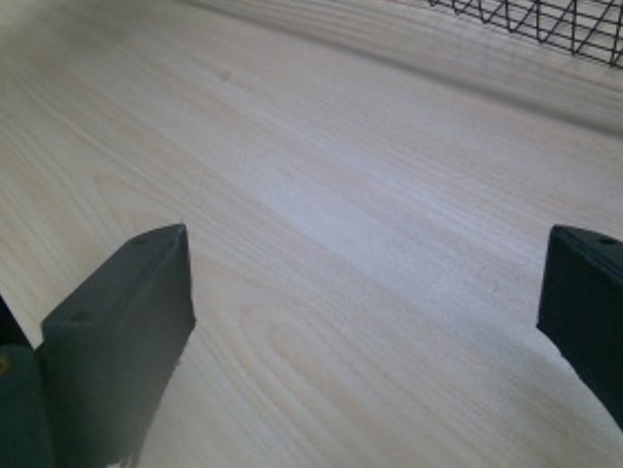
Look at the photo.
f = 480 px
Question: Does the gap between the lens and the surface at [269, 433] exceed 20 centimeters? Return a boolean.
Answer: False

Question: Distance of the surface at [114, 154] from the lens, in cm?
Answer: Estimated at 24.9 centimeters.

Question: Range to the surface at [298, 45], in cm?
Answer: 23.1 centimeters.

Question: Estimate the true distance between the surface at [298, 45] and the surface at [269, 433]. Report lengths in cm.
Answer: Around 17.2 centimeters.

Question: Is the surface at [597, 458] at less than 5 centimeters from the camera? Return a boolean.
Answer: False

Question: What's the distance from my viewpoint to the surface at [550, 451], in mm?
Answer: Depth: 125 millimeters.

